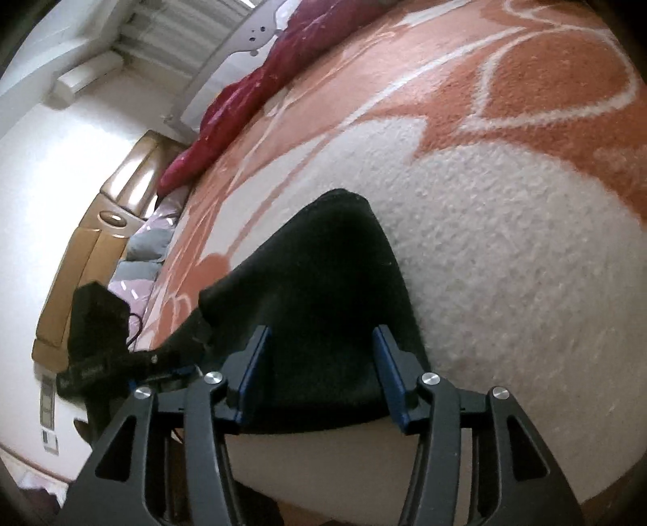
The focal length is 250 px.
Operator: Estimate how far from the lens the red blanket at (263, 88) is. Round it. Say it as you would aloud. Not visible? Then just say "unknown".
Robot: thirty-one inches
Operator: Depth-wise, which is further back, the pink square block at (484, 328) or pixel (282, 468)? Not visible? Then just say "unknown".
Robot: unknown
